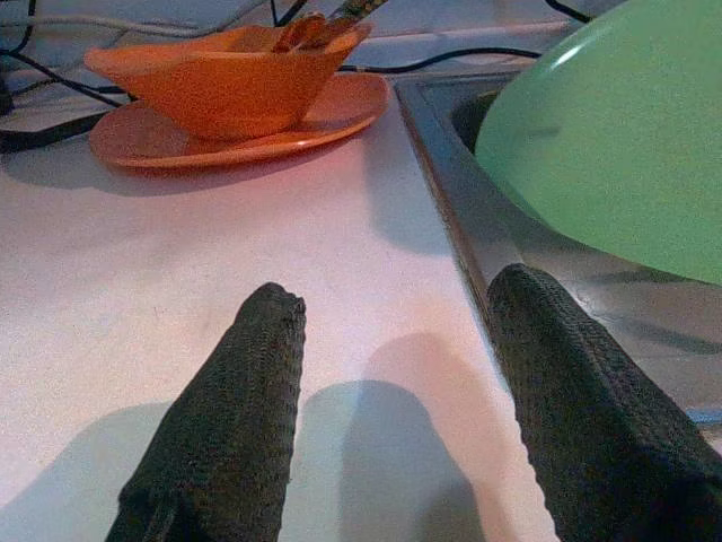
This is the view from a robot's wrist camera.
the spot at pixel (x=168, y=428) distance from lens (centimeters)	6
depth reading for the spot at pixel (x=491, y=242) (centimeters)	19
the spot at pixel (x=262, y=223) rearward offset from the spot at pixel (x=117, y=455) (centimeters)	10
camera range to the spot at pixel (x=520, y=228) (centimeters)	20
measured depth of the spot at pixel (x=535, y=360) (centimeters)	8
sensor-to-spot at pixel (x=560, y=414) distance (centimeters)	7
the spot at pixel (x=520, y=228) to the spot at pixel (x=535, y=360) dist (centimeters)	13
